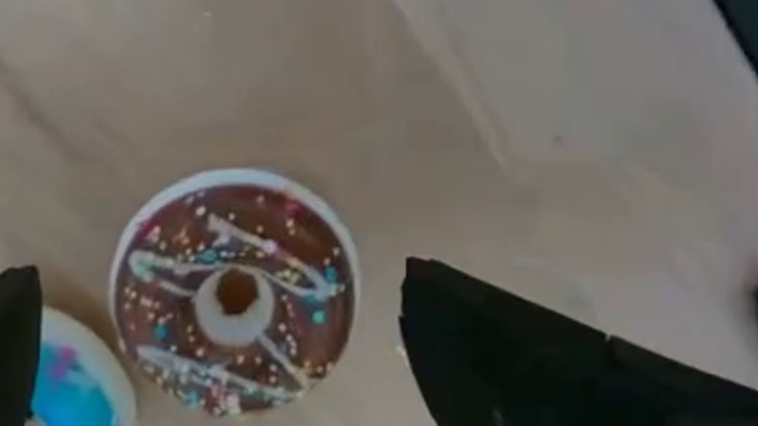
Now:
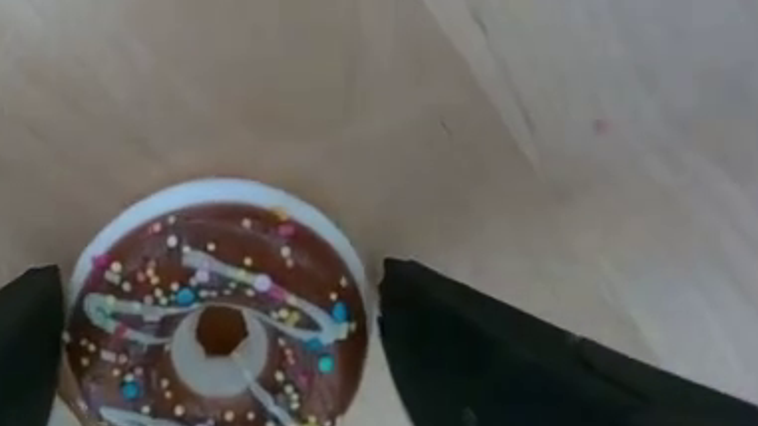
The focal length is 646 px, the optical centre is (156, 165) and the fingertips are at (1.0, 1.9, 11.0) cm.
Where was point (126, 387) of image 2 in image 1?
[158, 328]
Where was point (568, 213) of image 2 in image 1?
[530, 211]
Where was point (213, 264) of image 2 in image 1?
[232, 230]
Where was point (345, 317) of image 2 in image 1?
[335, 279]
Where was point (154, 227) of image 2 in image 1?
[187, 200]
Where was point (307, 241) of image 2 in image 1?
[307, 217]
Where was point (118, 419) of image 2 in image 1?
[151, 355]
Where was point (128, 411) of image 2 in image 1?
[159, 348]
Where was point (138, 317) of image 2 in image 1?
[170, 271]
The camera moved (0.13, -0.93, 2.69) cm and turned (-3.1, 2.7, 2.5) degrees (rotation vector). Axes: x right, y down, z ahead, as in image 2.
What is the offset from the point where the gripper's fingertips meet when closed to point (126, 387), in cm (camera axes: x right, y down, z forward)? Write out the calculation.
Match in image 1: (158, 328)
Lens distortion: small
With the camera's turn undone = (158, 328) rotated by (3.1, -2.7, -2.5) degrees = (134, 292)
Shift in y = 292 - 387 = -95 px
Pixels from centre = 292 - 165 = 127 px
Depth = (focal length * move down - pixels from centre * move ahead) / shift = (646 * (-0.93) - 127 * 2.69) / (-95) = (-600.78 - 341.63) / (-95) = -942.41 / (-95) = 9.9 cm
Right of the camera = (x - centre x) * depth / focal length = (126 - 156) * 9.9 / 646 = -0.5 cm
Down from the camera = (y - centre y) * depth / focal length = (387 - 165) * 9.9 / 646 = 3.4 cm
Offset = (right, down, depth) - fingertips = (-0.5, 3.4, 9.9) - (1.0, 1.9, 11.0) = (-1.5, 1.5, -1.1) cm
Between the fingers? maybe
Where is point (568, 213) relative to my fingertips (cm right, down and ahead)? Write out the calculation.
Match in image 1: (530, 211)
Lens distortion: small
With the camera's turn undone = (530, 211) rotated by (3.1, -2.7, -2.5) degrees = (491, 160)
Shift in x = 491 - 568 = -77 px
Pixels from centre = 491 - 156 = 335 px
Depth = (focal length * move right - pixels from centre * move ahead) / shift = (646 * 0.13 - 335 * 2.69) / (-77) = (83.98 - 901.15) / (-77) = -817.17 / (-77) = 10.6 cm
Right of the camera = (x - centre x) * depth / focal length = (568 - 156) * 10.6 / 646 = 6.8 cm
Down from the camera = (y - centre y) * depth / focal length = (213 - 165) * 10.6 / 646 = 0.8 cm
Offset = (right, down, depth) - fingertips = (6.8, 0.8, 10.6) - (1.0, 1.9, 11.0) = (5.8, -1.1, -0.4) cm
Between the fingers? no
